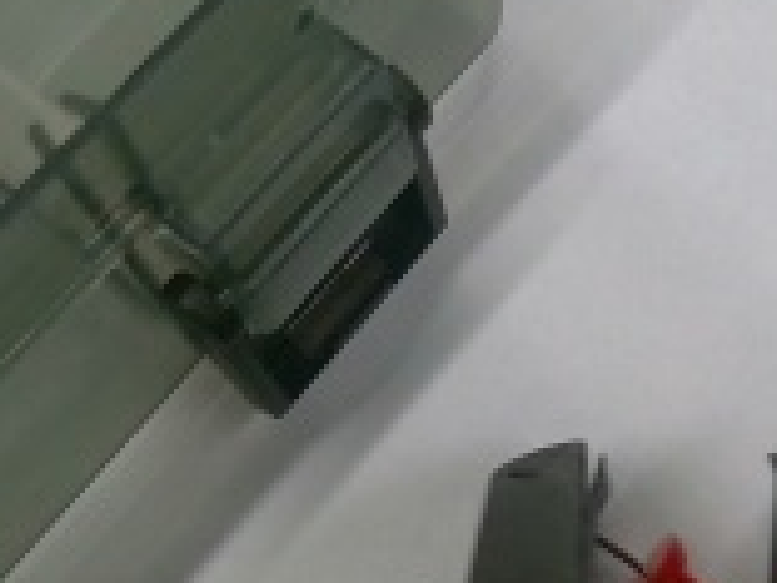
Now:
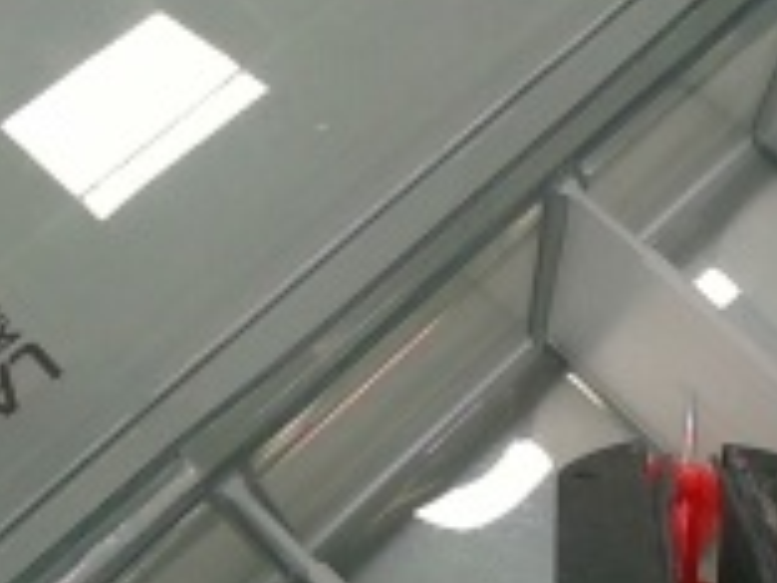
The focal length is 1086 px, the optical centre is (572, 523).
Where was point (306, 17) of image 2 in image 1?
out of view
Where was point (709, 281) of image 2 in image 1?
out of view
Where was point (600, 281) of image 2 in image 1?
out of view
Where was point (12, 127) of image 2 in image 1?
out of view
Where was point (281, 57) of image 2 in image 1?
out of view
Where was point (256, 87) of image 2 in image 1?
out of view
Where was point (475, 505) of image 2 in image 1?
out of view
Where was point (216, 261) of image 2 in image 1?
out of view
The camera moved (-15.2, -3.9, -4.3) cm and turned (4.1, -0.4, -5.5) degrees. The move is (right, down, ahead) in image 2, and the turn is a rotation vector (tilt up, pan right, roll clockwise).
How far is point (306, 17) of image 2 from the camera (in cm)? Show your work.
In image 1: out of view, so can't triangulate
Depth by eye ~ 16.7 cm
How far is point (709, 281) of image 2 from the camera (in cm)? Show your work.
In image 1: out of view, so can't triangulate
Depth by eye ~ 16.3 cm
